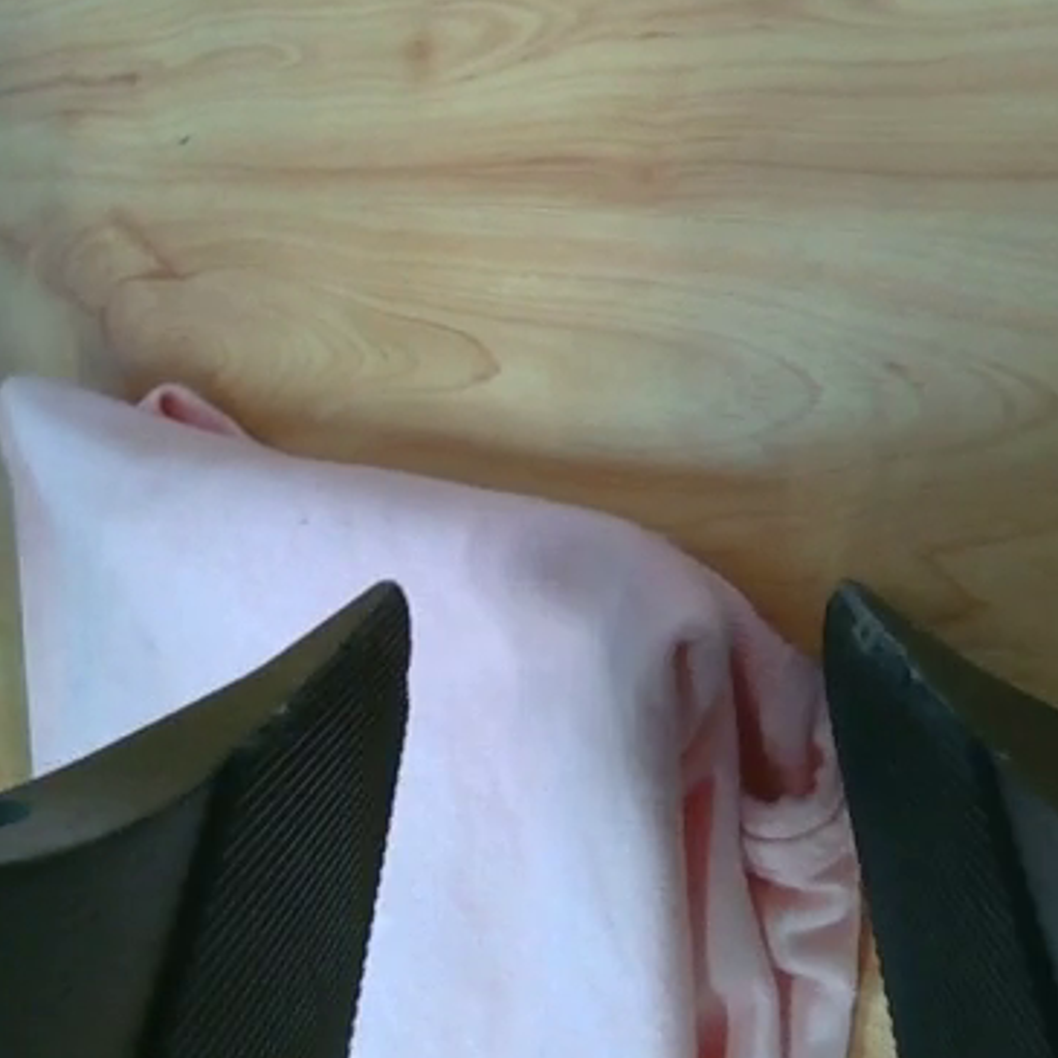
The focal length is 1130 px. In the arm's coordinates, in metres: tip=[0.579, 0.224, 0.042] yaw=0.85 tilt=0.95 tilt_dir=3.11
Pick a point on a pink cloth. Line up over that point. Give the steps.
Pink cloth: at (613, 963)
Going straight down, the gripper lands at: (619, 618)
Gap right in the image ~ 0.002 m
Gap up in the image ~ -0.049 m
Image right, in the arm's axes = (cos(yaw), sin(yaw)) = (cos(0.85), sin(0.85)) = (0.660, 0.751)
Image up, in the arm's axes = (-sin(yaw), cos(yaw)) = (-0.751, 0.660)
Move = gap right * image right + gap up * image up = 0.002 * (0.660, 0.751) + (-0.049) * (-0.751, 0.660) = (0.038, -0.031) m
New position = tip + move = (0.579, 0.224) + (0.038, -0.031) = (0.617, 0.193) m
Length of the move = sqrt(0.038**2 + (-0.031)**2) = 0.049 m
Lined up before moving (within 0.02 m)? 0.049 >= 0.02, so no
